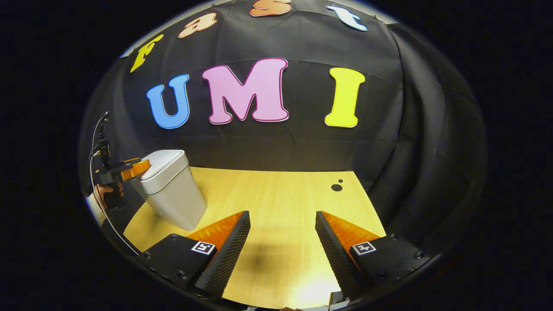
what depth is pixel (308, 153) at Approx. 0.529 m
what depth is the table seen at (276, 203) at Approx. 0.445 m
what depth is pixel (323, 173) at Approx. 0.569 m
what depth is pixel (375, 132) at Approx. 0.430 m
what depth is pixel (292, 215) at Approx. 0.393 m
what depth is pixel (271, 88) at Approx. 0.396 m
